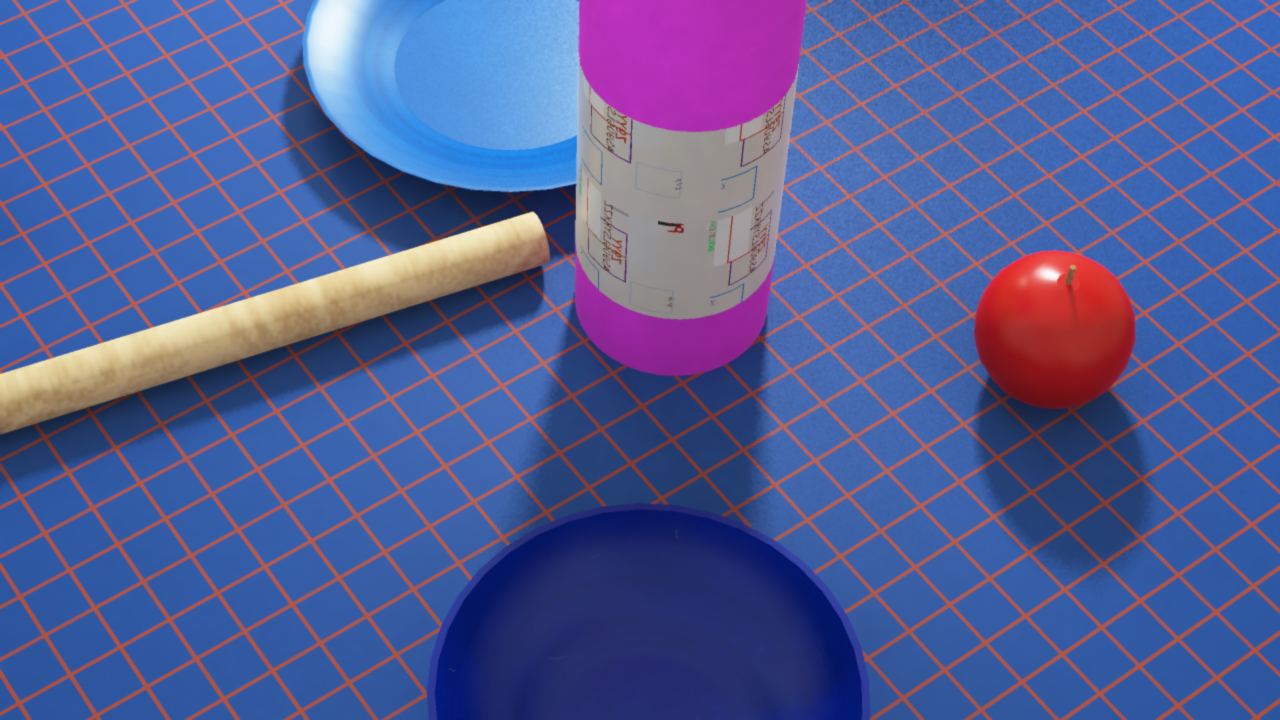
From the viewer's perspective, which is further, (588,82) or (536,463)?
(536,463)

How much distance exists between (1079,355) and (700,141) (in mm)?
194

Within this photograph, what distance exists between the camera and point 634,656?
0.861m

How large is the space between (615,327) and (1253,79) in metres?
0.371

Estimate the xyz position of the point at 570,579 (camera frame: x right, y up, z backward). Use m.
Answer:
(-0.028, -0.088, -0.863)

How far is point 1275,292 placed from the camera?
3.266ft

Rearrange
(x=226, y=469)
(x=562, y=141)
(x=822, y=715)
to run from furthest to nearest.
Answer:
1. (x=562, y=141)
2. (x=226, y=469)
3. (x=822, y=715)

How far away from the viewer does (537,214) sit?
101.0 cm

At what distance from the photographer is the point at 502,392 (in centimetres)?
94.5

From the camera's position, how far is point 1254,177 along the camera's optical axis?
1.040 metres

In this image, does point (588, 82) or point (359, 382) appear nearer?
point (588, 82)

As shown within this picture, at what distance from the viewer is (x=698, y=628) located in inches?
34.10

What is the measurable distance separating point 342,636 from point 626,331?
0.598ft

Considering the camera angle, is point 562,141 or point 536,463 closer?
point 536,463

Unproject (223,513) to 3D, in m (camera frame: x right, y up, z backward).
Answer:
(-0.174, -0.064, -0.902)

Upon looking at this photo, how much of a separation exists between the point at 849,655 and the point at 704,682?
64 millimetres

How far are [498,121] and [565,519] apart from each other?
26.0 cm

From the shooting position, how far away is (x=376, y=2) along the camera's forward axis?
1077 millimetres

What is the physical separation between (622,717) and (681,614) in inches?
1.98

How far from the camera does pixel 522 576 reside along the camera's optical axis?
0.853m

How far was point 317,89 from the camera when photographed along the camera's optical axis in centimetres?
102.4

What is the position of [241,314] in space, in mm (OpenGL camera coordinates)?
(-173, 20, -935)

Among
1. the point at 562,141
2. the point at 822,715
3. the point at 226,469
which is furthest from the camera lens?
the point at 562,141
